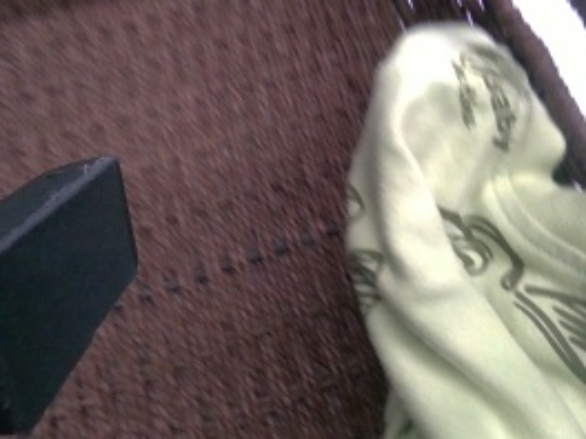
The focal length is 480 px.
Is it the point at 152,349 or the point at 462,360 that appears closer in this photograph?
the point at 462,360

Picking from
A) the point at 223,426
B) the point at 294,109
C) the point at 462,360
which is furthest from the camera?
the point at 294,109

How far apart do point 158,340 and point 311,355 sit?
56 millimetres

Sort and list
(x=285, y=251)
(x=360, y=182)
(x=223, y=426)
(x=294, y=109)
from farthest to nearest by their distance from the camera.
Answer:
1. (x=294, y=109)
2. (x=285, y=251)
3. (x=223, y=426)
4. (x=360, y=182)

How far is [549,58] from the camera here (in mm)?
138

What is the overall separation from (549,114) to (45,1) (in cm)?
23.5

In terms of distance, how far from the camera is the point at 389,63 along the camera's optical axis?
13.2cm

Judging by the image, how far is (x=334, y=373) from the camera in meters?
0.175

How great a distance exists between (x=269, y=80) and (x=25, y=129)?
0.107 metres

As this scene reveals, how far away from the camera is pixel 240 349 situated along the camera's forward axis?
0.593 feet

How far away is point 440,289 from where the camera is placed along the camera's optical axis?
0.124 meters

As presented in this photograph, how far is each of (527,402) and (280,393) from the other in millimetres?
88

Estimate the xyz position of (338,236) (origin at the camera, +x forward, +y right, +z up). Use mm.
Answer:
(193, 19, -7)

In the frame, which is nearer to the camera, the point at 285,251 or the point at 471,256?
the point at 471,256

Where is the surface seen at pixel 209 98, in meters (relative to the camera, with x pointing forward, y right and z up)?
(0.218, -0.036, 0.054)

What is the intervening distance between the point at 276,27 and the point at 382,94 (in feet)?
0.386

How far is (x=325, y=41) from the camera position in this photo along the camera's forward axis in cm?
22.5

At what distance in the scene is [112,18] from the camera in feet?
0.775

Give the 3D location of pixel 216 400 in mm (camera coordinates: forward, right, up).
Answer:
(175, -26, -64)

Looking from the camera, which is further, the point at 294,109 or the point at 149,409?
the point at 294,109

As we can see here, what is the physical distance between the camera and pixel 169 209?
0.201 meters

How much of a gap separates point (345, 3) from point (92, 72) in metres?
0.123

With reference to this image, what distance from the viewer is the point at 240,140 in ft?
0.687
